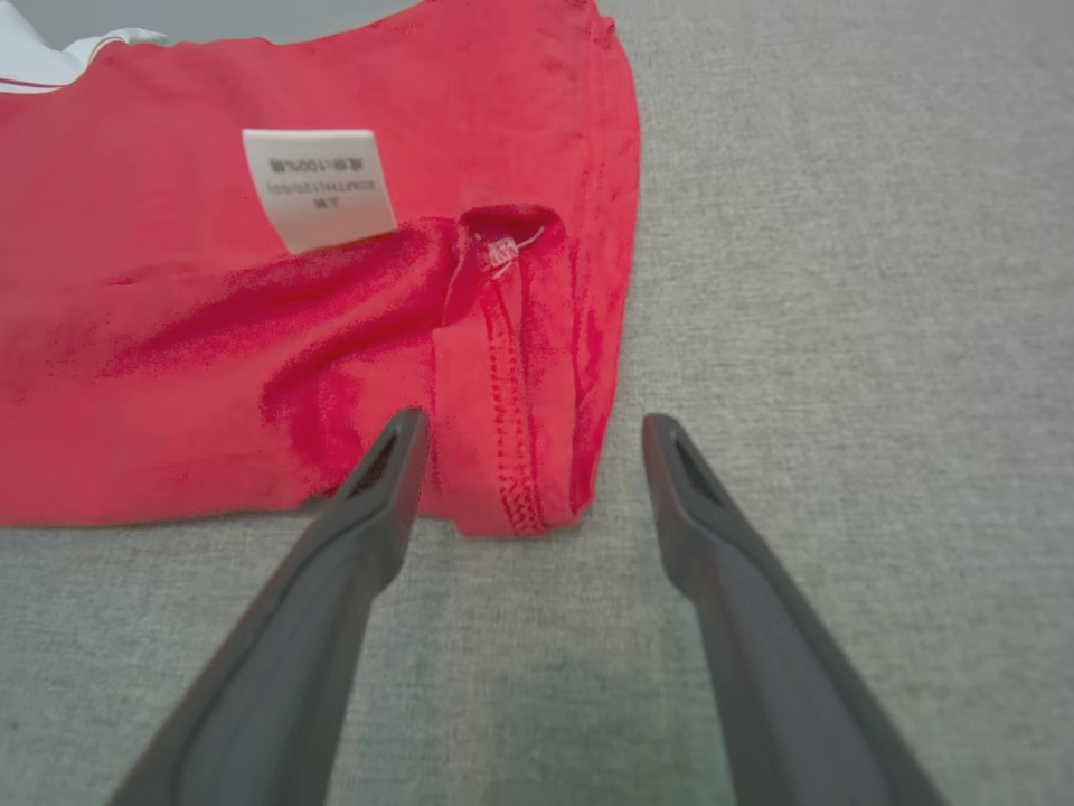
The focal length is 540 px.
Query: Which side of centre, left or right, is the only one the red fabric @ (138,367) is absent from?
Result: right
Query: If this photo were rotated 360 degrees, which side would the red fabric @ (138,367) be on, left or right?
Result: left
